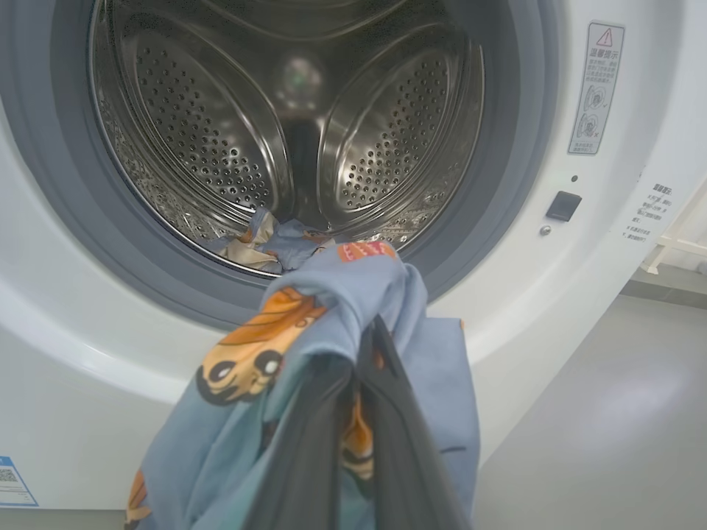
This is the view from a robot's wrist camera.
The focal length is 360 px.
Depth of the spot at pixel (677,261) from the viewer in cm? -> ~146.0 cm.
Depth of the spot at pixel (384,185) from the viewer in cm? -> ~63.4 cm.
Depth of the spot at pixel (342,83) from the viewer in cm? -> ~52.5 cm.
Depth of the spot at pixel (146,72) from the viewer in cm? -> ~51.5 cm.
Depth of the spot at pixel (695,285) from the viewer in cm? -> ~142.8 cm.
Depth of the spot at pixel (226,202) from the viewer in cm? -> ~61.6 cm.
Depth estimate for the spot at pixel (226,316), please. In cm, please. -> ~29.1 cm.
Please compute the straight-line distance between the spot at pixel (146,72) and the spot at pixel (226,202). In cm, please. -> ~21.0 cm.
